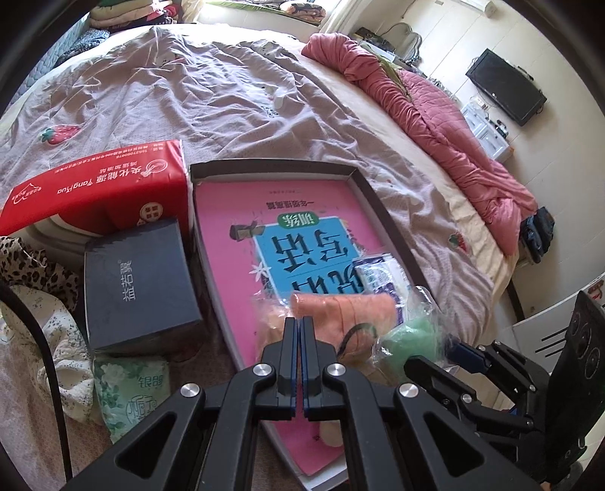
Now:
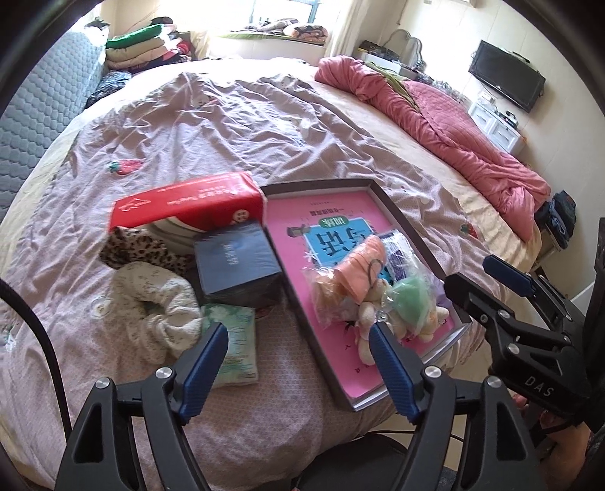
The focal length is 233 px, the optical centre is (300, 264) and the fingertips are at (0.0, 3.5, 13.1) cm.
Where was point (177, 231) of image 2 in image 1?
[63, 236]
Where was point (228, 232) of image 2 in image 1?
[130, 240]
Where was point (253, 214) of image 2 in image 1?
[171, 209]
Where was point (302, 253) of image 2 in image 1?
[248, 266]
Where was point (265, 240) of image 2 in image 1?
[183, 256]
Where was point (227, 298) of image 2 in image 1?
[125, 350]
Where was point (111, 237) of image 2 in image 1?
out of view
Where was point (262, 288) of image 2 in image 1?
[175, 335]
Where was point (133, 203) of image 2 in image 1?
[25, 191]
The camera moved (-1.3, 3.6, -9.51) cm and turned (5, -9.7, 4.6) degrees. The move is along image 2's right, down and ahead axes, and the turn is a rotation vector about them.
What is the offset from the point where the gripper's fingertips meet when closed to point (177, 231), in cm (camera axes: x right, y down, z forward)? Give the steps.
Same point in image 1: (63, 236)
Lens distortion: too large to triangulate
Depth by eye ≈ 21.2 cm
Right of the camera ≈ -12.6 cm
Down from the camera ≈ -3.3 cm
From the fingertips = (right, down, depth) - fingertips = (-12.6, -3.3, 21.2) - (0.0, 3.5, 13.1) = (-12.6, -6.8, 8.1) cm
Between the fingers? no
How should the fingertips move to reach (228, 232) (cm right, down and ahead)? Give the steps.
Same point in image 1: (130, 240)
Lens distortion: too large to triangulate
Depth by eye ≈ 23.1 cm
Right of the camera ≈ -7.5 cm
Down from the camera ≈ -3.2 cm
From the fingertips = (right, down, depth) - fingertips = (-7.5, -3.2, 23.1) - (0.0, 3.5, 13.1) = (-7.5, -6.7, 10.0) cm
Between the fingers? no
